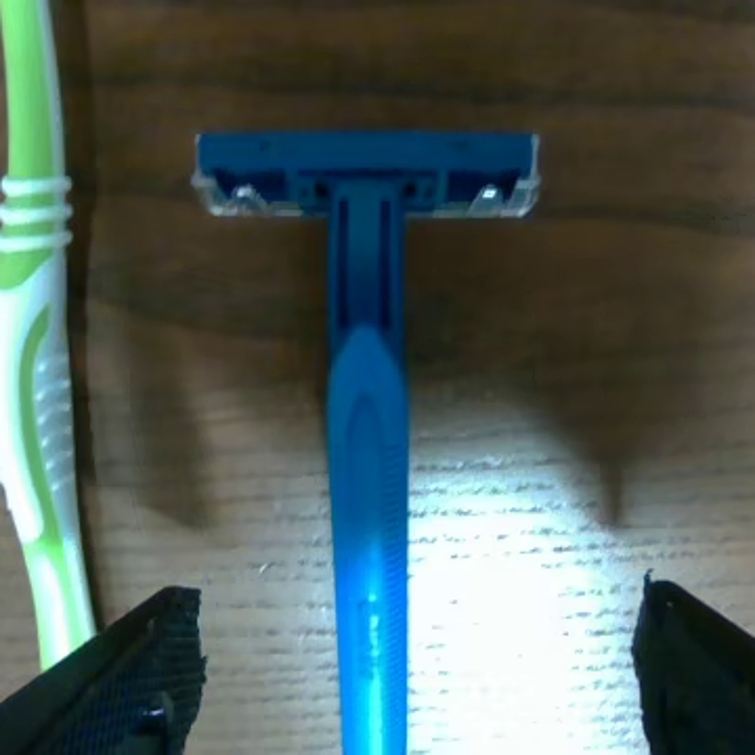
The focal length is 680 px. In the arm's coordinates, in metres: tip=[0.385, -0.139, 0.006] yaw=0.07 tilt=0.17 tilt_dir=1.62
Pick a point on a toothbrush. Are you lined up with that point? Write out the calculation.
Toothbrush: pixel (24, 294)
Where the gripper would land: (397, 620)
Offset right in the image ≈ -0.048 m
Offset up in the image ≈ 0.044 m
Image right, in the arm's axes = (cos(yaw), sin(yaw)) = (cos(0.07), sin(0.07)) = (0.998, 0.070)
Image up, in the arm's axes = (-sin(yaw), cos(yaw)) = (-0.070, 0.998)
Move = offset right * image right + offset up * image up = -0.048 * (0.998, 0.070) + 0.044 * (-0.070, 0.998) = (-0.051, 0.041) m
Goal = tip + move = (0.385, -0.139) + (-0.051, 0.041) = (0.334, -0.098) m
Length of the move = sqrt((-0.051)^2 + 0.041^2) = 0.065 m
Lined up (within 0.02 m)? 0.065 >= 0.02, so no
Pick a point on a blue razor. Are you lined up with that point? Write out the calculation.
Blue razor: pixel (359, 179)
Where the gripper would land: (397, 620)
Offset right in the image ≈ -0.005 m
Offset up in the image ≈ 0.059 m
Image right, in the arm's axes = (cos(yaw), sin(yaw)) = (cos(0.07), sin(0.07)) = (0.998, 0.070)
Image up, in the arm's axes = (-sin(yaw), cos(yaw)) = (-0.070, 0.998)
Move = offset right * image right + offset up * image up = -0.005 * (0.998, 0.070) + 0.059 * (-0.070, 0.998) = (-0.009, 0.059) m
Goal = tip + move = (0.385, -0.139) + (-0.009, 0.059) = (0.376, -0.080) m
Length of the move = sqrt((-0.009)^2 + 0.059^2) = 0.060 m
Lined up (within 0.02 m)? 0.060 >= 0.02, so no
